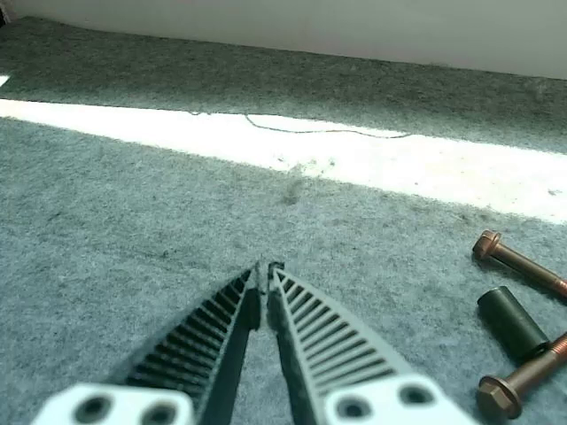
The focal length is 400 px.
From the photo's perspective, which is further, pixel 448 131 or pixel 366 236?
pixel 448 131

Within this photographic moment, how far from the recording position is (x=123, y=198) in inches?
11.44

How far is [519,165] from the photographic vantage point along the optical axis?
0.313 metres

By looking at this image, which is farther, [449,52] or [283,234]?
[449,52]

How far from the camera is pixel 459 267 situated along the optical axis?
247 millimetres

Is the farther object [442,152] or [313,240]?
[442,152]

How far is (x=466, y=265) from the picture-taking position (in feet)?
0.815

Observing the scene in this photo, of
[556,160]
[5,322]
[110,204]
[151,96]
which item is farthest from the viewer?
[151,96]

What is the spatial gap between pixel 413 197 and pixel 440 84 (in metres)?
0.169

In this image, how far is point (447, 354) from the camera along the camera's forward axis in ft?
0.690

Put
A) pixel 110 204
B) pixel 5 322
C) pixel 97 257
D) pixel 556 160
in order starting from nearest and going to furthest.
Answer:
1. pixel 5 322
2. pixel 97 257
3. pixel 110 204
4. pixel 556 160

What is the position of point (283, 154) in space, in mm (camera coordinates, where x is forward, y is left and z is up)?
(324, 0, 46)

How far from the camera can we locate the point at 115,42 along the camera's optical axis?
1.520 ft

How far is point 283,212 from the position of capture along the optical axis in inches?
11.04

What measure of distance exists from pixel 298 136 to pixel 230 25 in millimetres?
195

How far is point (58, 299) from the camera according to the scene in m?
0.235

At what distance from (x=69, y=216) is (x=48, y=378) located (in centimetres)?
11.5

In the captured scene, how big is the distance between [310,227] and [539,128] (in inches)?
9.09

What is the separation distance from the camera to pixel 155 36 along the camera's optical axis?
475 millimetres

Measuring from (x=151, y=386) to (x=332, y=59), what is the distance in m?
0.414

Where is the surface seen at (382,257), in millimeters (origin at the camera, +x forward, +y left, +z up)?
(253, -63, -29)

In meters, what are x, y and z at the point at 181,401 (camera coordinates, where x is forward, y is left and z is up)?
(0.068, 0.017, -0.032)

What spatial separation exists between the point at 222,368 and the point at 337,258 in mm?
171
